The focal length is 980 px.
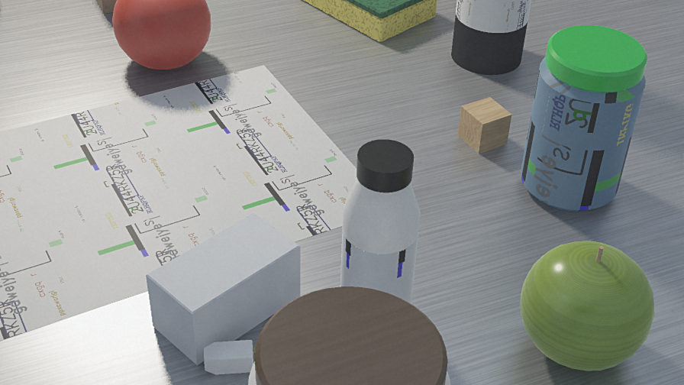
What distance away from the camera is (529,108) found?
0.782 m

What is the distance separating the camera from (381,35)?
0.851m

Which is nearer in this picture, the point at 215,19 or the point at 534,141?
the point at 534,141

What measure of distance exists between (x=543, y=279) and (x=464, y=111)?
8.52 inches

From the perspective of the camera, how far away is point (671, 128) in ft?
2.514

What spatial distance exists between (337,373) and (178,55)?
0.470 metres

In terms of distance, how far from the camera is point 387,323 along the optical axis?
385 millimetres

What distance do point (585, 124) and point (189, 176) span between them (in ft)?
0.906

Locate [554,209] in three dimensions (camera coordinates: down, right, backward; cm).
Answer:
(1.2, 14.8, -68.5)

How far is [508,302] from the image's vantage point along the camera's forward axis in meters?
0.613

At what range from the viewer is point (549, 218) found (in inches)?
26.68

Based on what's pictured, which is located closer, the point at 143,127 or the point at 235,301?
the point at 235,301

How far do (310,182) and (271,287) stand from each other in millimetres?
135

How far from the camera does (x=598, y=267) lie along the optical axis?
538 mm

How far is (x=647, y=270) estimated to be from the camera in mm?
639

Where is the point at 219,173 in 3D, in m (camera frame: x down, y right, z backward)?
(-0.013, -0.088, -0.705)
